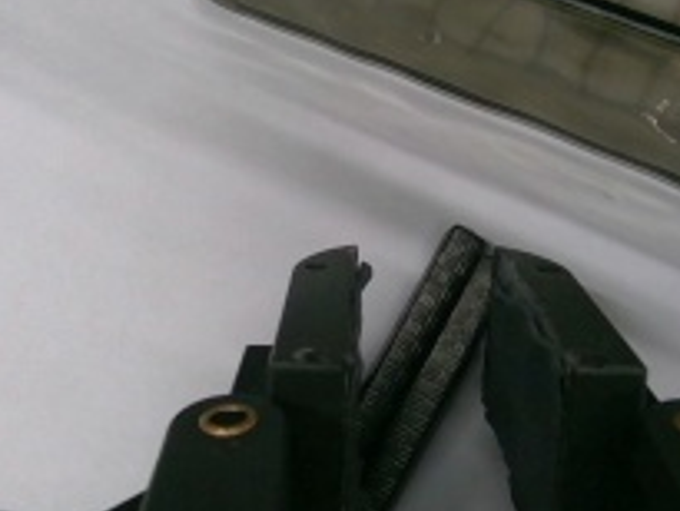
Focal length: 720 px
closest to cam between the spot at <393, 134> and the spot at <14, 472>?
The spot at <14, 472>.

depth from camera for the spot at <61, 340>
11.4cm.

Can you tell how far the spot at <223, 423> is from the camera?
6.6cm.

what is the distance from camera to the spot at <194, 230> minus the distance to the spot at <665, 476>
6.0cm.

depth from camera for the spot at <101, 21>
14.0cm.

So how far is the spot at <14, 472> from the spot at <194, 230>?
4.5cm.

